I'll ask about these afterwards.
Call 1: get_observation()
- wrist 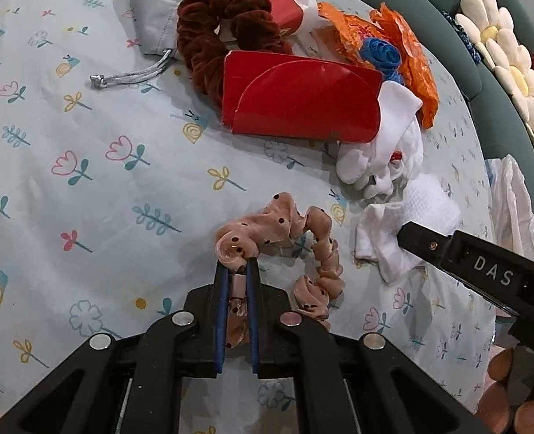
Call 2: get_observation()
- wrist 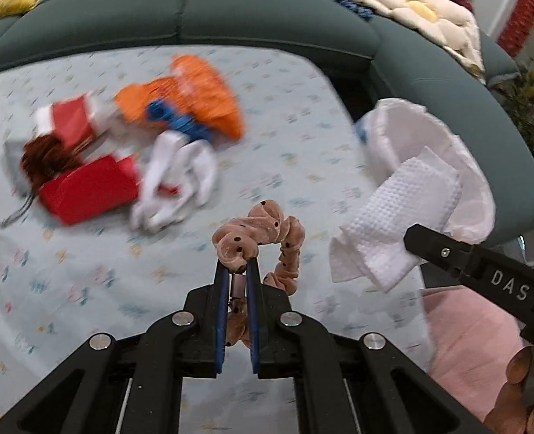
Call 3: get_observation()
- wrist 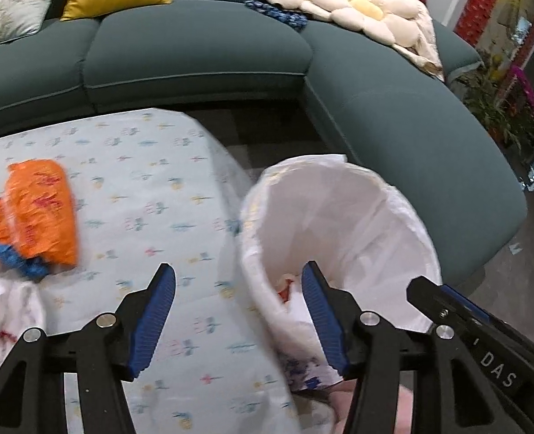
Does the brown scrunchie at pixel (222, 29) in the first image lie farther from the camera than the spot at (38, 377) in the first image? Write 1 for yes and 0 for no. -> 1
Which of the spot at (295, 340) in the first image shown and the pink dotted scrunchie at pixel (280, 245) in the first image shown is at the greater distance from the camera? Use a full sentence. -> Seen from the camera, of the spot at (295, 340) in the first image shown and the pink dotted scrunchie at pixel (280, 245) in the first image shown the further one is the pink dotted scrunchie at pixel (280, 245) in the first image shown.
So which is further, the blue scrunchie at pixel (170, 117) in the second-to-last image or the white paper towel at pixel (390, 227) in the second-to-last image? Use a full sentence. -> Comparing how far the blue scrunchie at pixel (170, 117) in the second-to-last image and the white paper towel at pixel (390, 227) in the second-to-last image are from the camera, the farther is the blue scrunchie.
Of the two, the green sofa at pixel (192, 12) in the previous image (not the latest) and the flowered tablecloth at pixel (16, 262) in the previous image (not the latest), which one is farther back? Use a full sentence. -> Seen from the camera, of the green sofa at pixel (192, 12) in the previous image (not the latest) and the flowered tablecloth at pixel (16, 262) in the previous image (not the latest) the further one is the green sofa.
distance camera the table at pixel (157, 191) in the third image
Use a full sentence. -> The table at pixel (157, 191) in the third image has a depth from the camera of 29.4 centimeters.
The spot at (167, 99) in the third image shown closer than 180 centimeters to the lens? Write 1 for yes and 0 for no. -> 1
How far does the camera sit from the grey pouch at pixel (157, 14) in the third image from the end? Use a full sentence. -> The z-distance from the camera to the grey pouch at pixel (157, 14) in the third image from the end is 13.8 centimeters.
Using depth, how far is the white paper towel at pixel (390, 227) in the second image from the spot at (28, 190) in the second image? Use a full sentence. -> The distance separating the white paper towel at pixel (390, 227) in the second image and the spot at (28, 190) in the second image is roughly 34.4 centimeters.
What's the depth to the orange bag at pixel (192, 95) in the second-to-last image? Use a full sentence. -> The z-distance from the camera to the orange bag at pixel (192, 95) in the second-to-last image is 26.7 centimeters.
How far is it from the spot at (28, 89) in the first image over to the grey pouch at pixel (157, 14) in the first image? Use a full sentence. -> distance from the spot at (28, 89) in the first image to the grey pouch at pixel (157, 14) in the first image is roughly 10.2 centimeters
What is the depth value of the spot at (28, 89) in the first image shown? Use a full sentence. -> The distance between the lens and the spot at (28, 89) in the first image shown is 10.3 centimeters.
